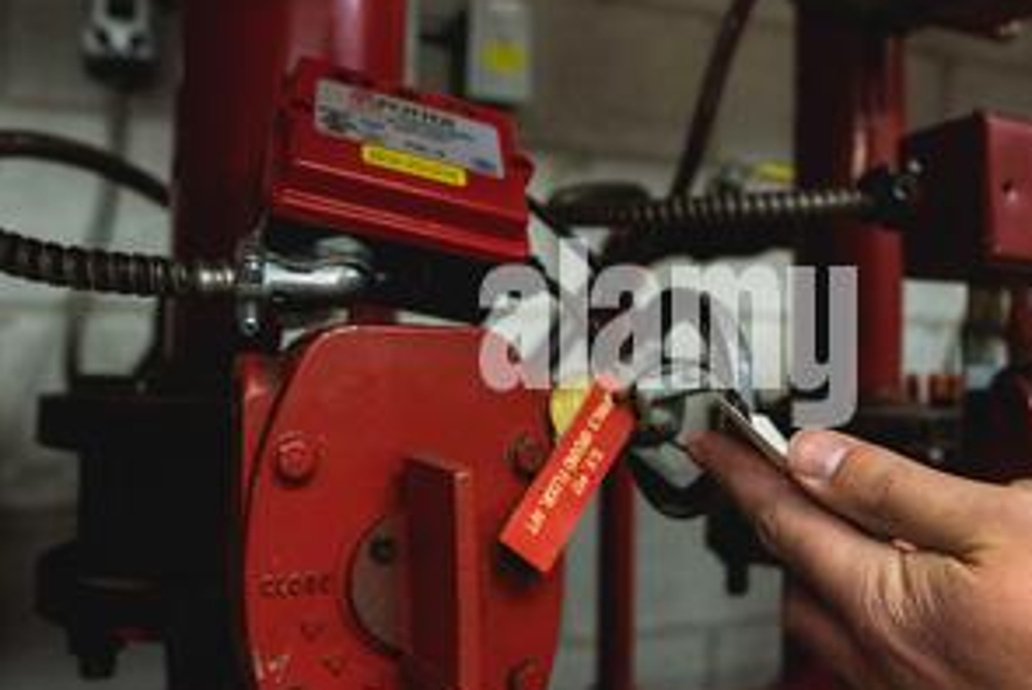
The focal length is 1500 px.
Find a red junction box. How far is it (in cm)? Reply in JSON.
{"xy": [400, 166], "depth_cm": 91.5}
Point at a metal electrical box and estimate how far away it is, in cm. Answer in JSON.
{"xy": [1019, 204], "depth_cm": 114.8}
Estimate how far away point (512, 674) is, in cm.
90.5
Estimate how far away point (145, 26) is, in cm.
152.0
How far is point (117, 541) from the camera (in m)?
0.997
